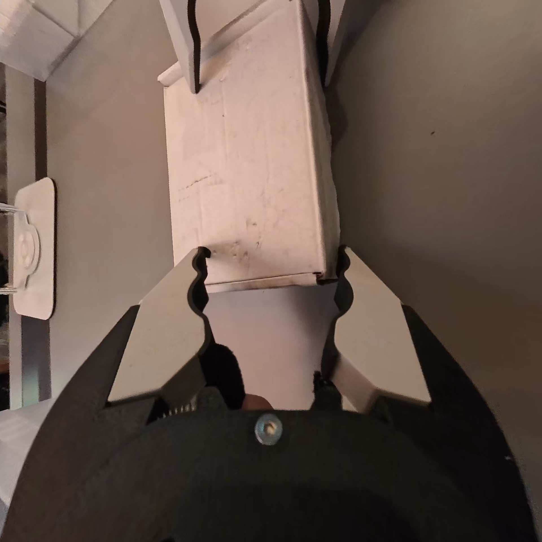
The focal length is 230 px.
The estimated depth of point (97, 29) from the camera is 30.5 centimetres.
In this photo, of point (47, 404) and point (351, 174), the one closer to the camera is point (351, 174).
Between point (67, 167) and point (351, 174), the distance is 41.5 centimetres.
